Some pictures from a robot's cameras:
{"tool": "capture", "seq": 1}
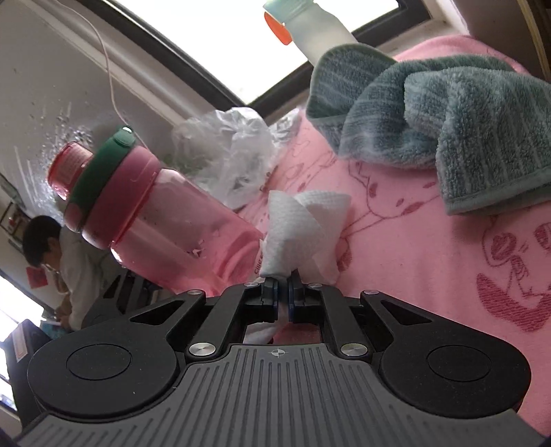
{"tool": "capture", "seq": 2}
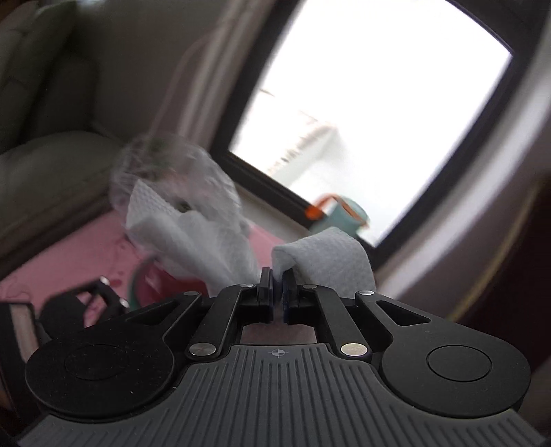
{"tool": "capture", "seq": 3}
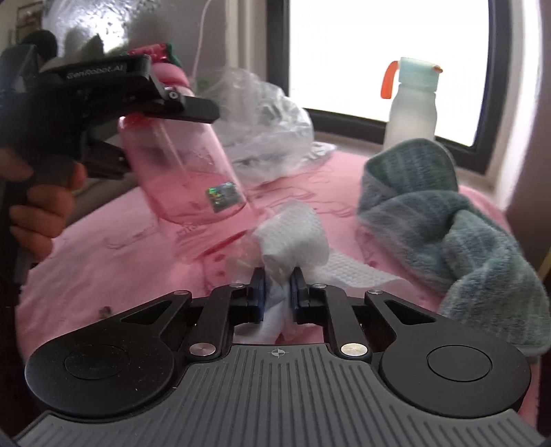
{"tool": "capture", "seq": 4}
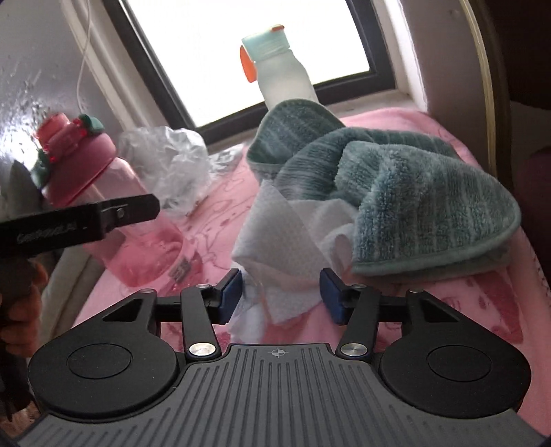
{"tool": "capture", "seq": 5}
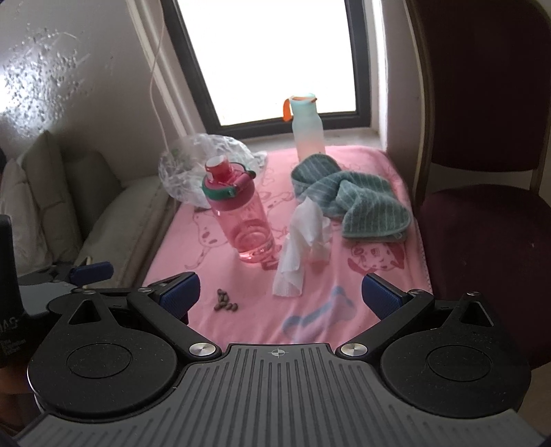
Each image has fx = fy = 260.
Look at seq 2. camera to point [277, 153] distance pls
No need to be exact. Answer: about 24 inches
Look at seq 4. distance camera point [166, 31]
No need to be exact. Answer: about 18 inches
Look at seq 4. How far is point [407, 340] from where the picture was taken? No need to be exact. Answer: about 2 inches
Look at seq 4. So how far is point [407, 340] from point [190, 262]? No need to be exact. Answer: about 7 inches
